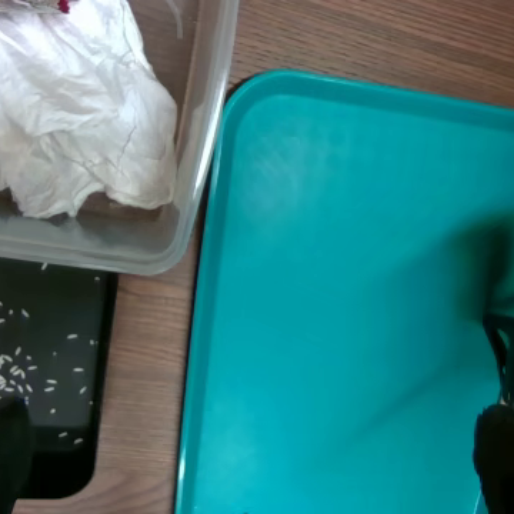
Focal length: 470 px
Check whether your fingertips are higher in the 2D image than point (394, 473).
yes

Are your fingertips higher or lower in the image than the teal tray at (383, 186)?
lower

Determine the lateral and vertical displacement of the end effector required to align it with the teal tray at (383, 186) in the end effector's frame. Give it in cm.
9.7 cm right; 3.3 cm down

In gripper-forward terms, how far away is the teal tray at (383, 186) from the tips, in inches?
~10.6 in

